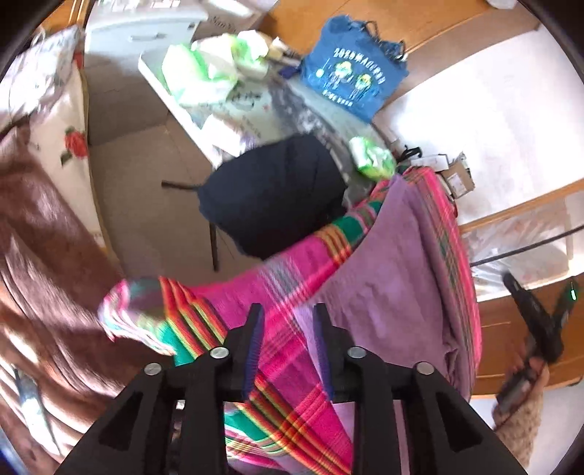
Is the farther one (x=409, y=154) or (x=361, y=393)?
(x=409, y=154)

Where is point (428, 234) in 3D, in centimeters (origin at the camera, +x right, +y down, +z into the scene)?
(21.6, -2.7, 30.8)

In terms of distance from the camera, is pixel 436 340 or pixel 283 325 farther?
pixel 436 340

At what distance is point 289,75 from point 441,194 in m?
0.528

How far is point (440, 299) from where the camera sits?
31.5cm

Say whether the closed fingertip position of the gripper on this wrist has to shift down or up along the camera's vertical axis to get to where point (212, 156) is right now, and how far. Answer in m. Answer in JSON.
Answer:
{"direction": "up", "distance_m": 0.175}

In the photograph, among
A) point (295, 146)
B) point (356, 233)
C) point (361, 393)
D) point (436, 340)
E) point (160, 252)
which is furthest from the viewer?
point (160, 252)

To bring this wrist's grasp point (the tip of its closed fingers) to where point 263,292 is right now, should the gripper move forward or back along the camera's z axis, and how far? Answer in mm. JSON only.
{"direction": "forward", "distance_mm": 28}

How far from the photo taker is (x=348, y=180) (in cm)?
46.6

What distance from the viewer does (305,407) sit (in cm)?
15.0

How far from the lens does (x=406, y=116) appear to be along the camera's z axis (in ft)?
3.712

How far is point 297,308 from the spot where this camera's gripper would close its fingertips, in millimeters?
41

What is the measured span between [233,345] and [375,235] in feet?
0.654

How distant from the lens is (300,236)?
1.091ft

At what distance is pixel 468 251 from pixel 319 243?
6.201 ft

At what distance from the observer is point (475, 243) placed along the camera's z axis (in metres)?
1.367

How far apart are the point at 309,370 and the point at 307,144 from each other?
33.6 cm

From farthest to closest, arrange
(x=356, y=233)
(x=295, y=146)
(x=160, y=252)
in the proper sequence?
(x=160, y=252), (x=295, y=146), (x=356, y=233)

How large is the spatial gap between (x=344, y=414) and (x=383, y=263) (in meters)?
0.156

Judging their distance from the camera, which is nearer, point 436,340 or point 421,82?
point 436,340

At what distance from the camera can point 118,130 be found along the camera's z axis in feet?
2.113

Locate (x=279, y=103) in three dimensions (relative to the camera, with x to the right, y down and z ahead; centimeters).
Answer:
(-2.5, -31.7, 41.0)

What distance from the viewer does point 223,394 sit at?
0.063m

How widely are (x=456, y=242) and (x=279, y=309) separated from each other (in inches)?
23.56

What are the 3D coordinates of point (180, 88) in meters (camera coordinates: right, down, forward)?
(-0.170, -0.250, 0.248)

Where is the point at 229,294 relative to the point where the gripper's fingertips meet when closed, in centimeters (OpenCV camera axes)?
(-4.1, -0.6, 1.6)

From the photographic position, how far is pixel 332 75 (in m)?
0.455
